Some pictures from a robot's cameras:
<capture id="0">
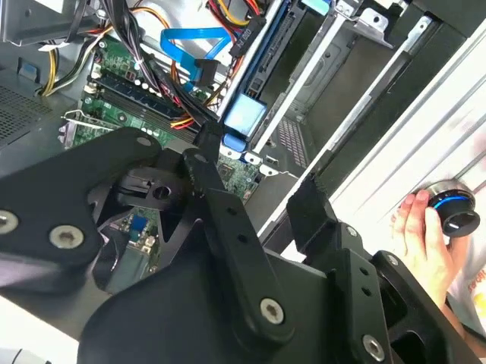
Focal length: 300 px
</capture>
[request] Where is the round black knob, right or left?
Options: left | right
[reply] right
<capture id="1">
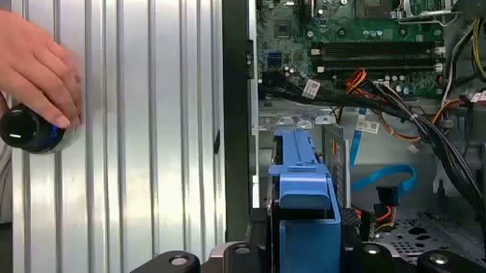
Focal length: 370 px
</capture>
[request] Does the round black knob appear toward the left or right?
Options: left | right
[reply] left
